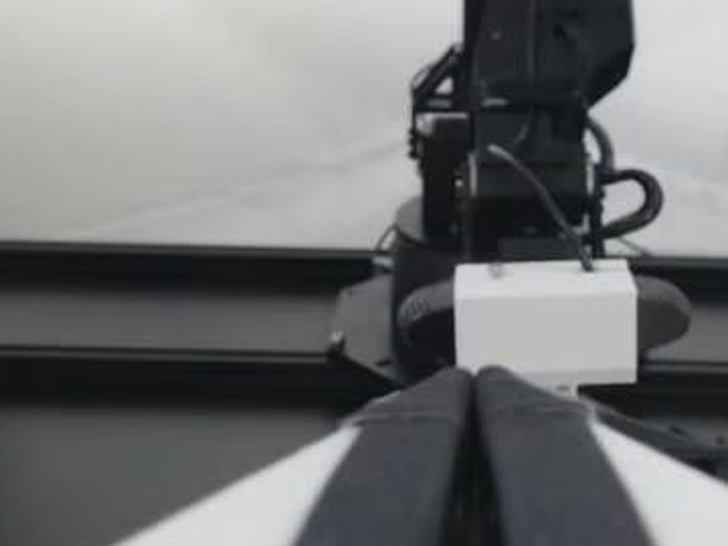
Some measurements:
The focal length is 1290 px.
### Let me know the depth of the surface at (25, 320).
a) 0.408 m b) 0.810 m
b)

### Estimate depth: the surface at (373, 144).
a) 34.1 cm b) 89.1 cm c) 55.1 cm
b)

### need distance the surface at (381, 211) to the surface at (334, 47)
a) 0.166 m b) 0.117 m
b)

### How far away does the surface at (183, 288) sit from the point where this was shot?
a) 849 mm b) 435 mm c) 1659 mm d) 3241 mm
a)

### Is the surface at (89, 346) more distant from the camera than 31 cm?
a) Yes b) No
a)

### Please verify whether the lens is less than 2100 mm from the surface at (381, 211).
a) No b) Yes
b)

